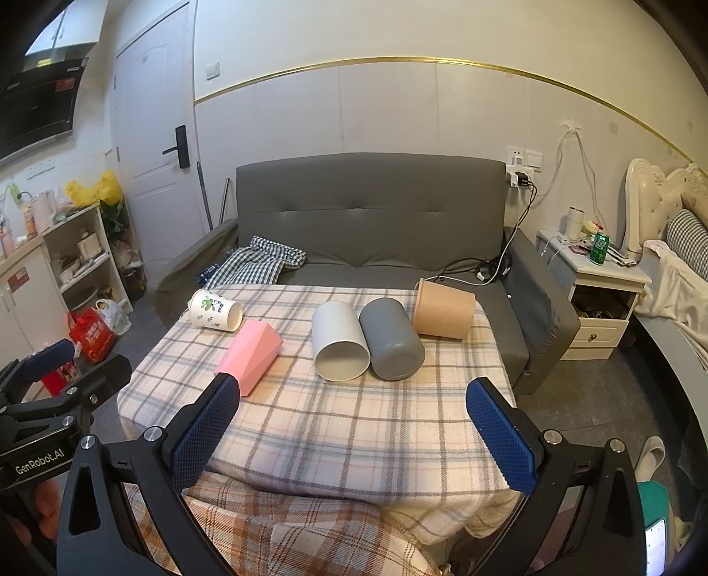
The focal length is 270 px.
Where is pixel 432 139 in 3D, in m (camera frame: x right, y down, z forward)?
(0.318, -0.641, 0.938)

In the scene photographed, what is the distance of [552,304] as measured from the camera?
58.6cm

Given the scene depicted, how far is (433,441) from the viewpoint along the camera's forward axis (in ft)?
0.87

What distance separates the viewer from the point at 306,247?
114.1 centimetres

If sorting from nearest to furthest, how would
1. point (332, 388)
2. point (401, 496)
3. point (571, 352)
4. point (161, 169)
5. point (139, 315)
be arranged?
point (401, 496) → point (332, 388) → point (571, 352) → point (161, 169) → point (139, 315)

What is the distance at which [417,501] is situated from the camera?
0.21 metres

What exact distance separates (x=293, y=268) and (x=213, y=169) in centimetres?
75.2

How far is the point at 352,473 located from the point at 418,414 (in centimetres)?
10.8

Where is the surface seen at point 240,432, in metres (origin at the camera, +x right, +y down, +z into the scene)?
(-0.137, 0.162, 0.279)

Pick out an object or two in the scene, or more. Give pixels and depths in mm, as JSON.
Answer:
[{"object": "white cup", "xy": [340, 340], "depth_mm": 321}, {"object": "grey cup", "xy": [390, 339], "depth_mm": 331}, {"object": "kraft cup", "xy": [444, 314], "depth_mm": 374}]

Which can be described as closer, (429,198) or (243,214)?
(429,198)

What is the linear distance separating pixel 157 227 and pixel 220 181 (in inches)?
28.08

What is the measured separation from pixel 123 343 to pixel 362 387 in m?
1.67

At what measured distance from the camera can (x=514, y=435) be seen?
0.07 meters

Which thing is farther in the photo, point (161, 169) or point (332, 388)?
point (161, 169)

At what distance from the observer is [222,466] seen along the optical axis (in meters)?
0.24

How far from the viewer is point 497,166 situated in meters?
0.86

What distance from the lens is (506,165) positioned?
892 millimetres
